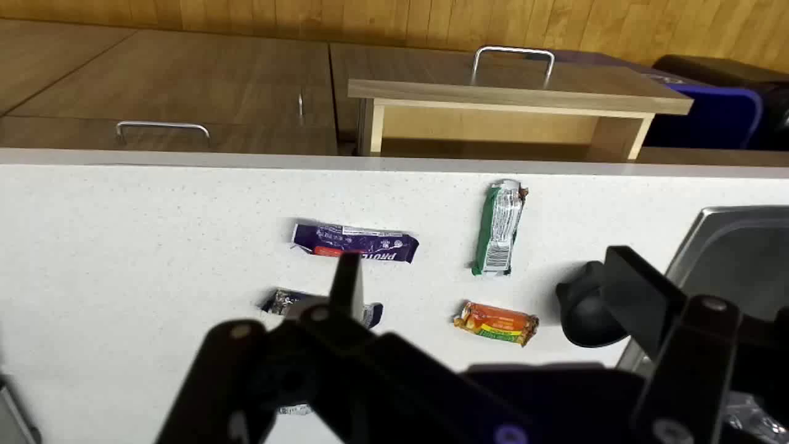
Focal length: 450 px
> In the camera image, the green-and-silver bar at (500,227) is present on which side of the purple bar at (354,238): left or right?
right
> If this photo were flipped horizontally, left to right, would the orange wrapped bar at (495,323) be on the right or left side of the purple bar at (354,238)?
left
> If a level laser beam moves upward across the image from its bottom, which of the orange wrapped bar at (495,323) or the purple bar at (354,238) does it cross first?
the orange wrapped bar
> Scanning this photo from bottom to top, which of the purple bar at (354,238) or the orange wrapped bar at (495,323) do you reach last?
the purple bar
